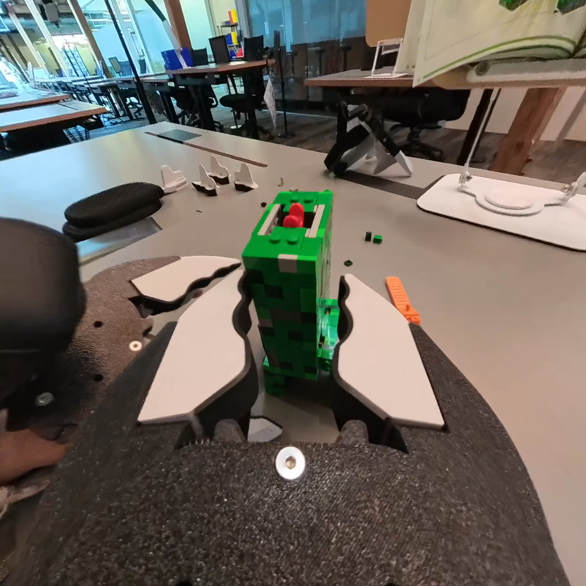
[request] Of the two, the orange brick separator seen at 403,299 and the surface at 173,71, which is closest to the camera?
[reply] The orange brick separator seen at 403,299 is closest.
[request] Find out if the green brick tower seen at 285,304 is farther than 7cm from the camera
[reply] Yes
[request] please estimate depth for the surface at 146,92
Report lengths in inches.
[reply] Its depth is about 166.6in.
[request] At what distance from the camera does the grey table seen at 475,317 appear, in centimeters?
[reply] It's roughly 24.4cm from the lens.
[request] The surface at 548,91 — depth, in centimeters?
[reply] Looks like 158.1cm.
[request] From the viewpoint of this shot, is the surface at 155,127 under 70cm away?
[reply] No
